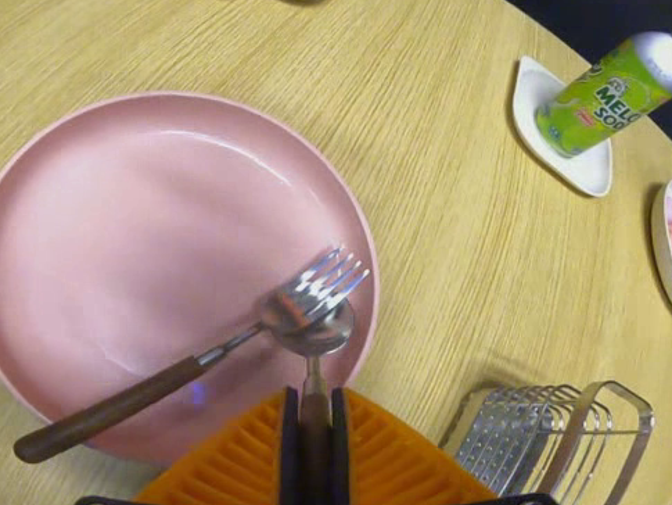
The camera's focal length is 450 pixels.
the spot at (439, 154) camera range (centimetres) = 30.7
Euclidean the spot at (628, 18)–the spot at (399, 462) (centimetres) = 66.1
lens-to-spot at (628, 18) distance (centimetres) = 44.3
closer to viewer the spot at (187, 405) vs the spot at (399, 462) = spot at (399, 462)
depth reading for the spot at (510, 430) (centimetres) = 21.1
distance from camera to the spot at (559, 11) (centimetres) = 48.8
